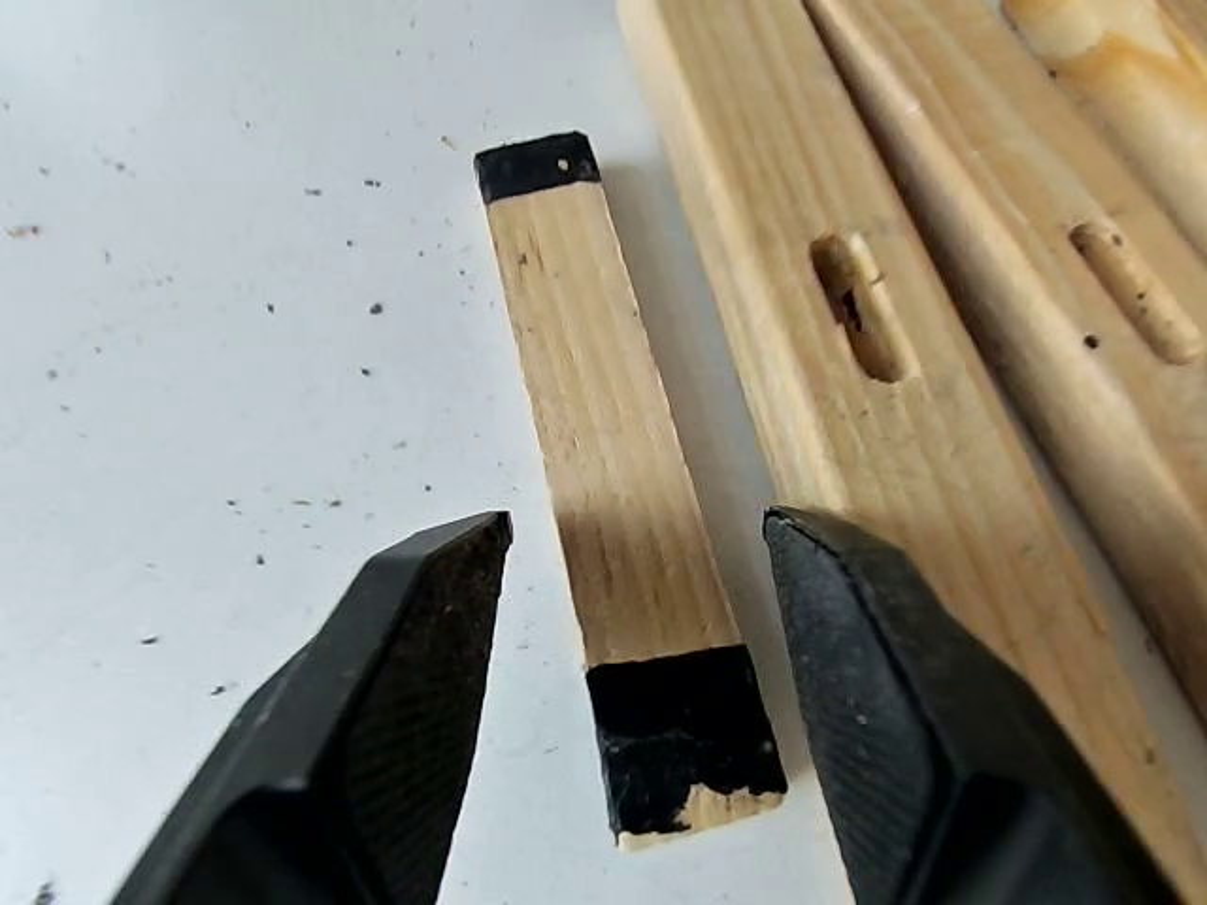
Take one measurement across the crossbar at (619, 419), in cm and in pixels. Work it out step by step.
Real span ≈ 14.5 cm
Endpoints: (561, 135), (703, 826)
Span in the image = √((703 − 561)² + (826 − 135)²) = 705 px
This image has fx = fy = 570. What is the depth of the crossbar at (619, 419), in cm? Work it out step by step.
Depth = focal length × real span / span in the image = 570 × 14.5 / 705 = 11.7 cm
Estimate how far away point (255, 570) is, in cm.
11.7
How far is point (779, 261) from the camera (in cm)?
11.0
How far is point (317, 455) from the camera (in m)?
0.125
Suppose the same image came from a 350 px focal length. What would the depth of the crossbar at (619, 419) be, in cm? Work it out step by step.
Depth = focal length × real span / span in the image = 350 × 14.5 / 705 = 7.2 cm
